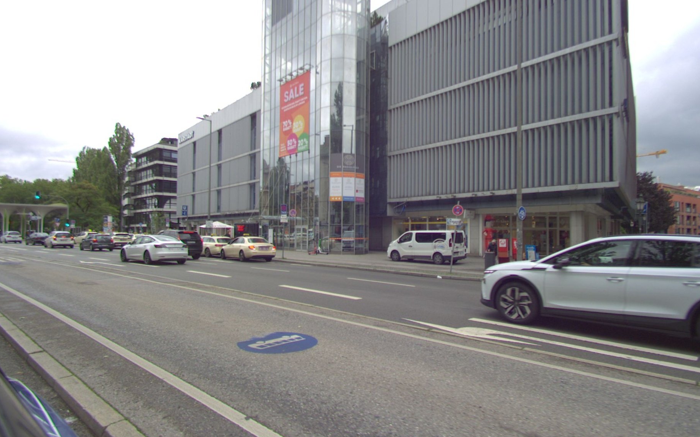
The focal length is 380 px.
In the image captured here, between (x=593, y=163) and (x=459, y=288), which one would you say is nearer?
(x=459, y=288)

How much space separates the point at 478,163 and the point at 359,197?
9.40m

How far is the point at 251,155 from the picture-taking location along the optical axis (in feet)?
178

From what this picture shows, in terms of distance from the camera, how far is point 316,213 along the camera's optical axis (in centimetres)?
3196

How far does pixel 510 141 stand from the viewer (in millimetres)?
25853

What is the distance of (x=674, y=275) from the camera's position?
5.34 meters

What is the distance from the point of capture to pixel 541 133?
80.3ft

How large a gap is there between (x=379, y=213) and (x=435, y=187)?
6274 mm

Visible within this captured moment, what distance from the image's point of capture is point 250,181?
2052 inches

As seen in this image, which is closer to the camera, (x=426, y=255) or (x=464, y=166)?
(x=426, y=255)

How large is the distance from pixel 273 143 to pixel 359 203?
11.7m

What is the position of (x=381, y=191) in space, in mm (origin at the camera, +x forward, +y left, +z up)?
(34086, -2834, 2282)

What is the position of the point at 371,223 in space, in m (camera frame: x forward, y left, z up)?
(37.91, -2.11, -0.46)

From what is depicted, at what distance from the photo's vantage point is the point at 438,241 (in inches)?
869

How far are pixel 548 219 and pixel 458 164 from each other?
10925mm

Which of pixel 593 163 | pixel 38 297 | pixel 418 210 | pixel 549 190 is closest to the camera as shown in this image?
pixel 38 297

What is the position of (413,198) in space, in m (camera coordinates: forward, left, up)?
(30.90, -5.09, 1.56)

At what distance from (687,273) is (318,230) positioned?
87.3 ft

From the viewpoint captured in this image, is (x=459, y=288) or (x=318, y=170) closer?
(x=459, y=288)

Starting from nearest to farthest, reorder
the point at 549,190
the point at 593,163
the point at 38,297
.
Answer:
the point at 38,297 < the point at 593,163 < the point at 549,190

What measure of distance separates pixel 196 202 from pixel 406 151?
47859mm

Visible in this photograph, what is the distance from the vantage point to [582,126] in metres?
22.1

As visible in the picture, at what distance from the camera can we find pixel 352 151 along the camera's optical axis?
3069 cm
